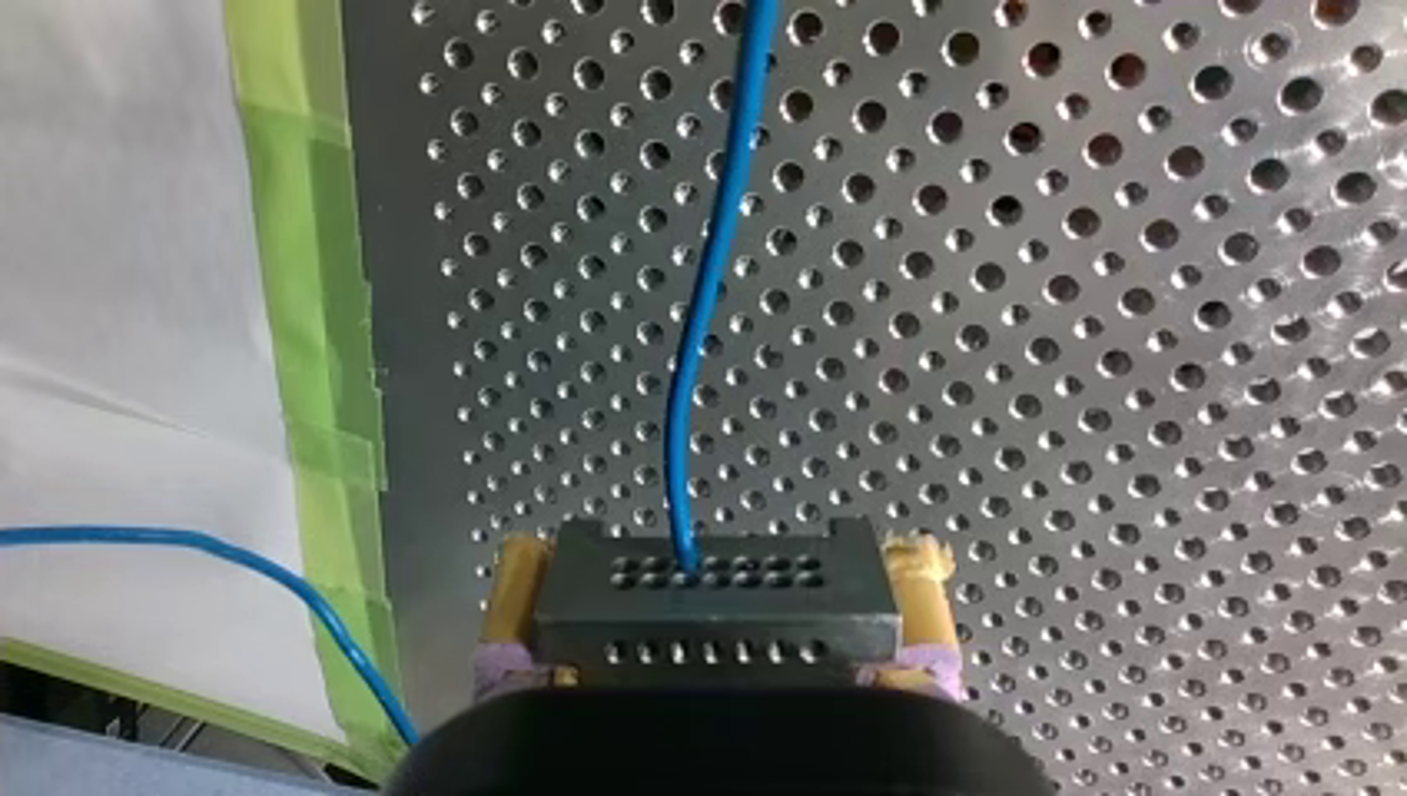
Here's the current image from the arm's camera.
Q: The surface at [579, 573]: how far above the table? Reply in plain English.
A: The surface at [579, 573] is 7.4 in above the table.
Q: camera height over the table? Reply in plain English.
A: The lens's height over the table is 10.6 in.
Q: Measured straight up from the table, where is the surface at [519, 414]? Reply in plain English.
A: Relative to the table, the height of the surface at [519, 414] is 0.0 in.
